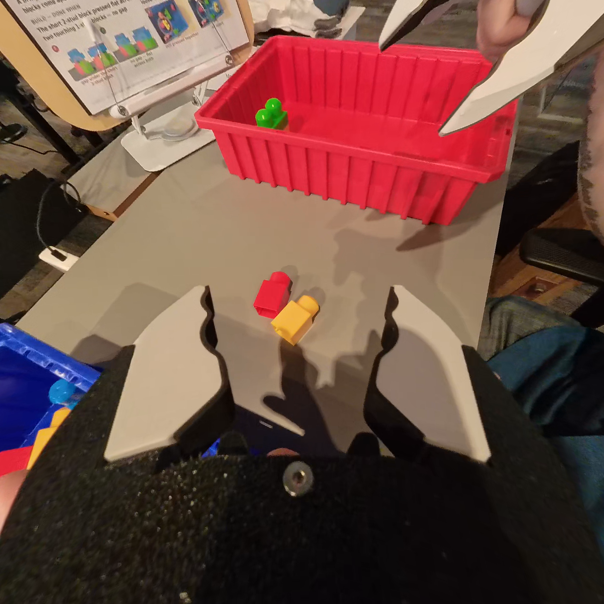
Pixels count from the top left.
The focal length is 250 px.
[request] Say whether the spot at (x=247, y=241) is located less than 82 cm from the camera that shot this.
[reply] yes
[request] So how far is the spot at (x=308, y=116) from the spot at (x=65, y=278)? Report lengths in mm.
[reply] Somewhere around 528 mm.
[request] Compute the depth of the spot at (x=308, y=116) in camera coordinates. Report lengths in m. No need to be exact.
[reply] Roughly 0.52 m from the viewpoint.
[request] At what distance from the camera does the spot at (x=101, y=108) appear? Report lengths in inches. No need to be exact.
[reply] The spot at (x=101, y=108) sits about 14 in away.
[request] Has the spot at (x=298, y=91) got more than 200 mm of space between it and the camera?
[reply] yes
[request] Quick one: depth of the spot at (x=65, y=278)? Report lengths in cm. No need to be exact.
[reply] Maybe 39 cm.
